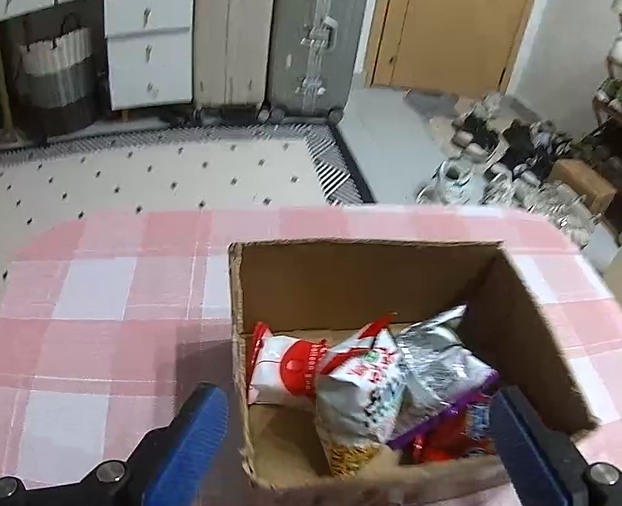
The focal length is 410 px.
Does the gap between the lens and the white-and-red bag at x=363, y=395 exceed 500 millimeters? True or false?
False
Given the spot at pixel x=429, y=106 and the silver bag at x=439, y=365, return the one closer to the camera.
The silver bag at x=439, y=365
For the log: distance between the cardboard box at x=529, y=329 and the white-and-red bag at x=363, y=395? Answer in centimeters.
14.8 centimeters
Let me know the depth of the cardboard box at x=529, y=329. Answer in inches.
11.0 inches
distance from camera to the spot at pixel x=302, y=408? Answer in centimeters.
30.1 centimeters
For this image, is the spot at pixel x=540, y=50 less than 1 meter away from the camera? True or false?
False
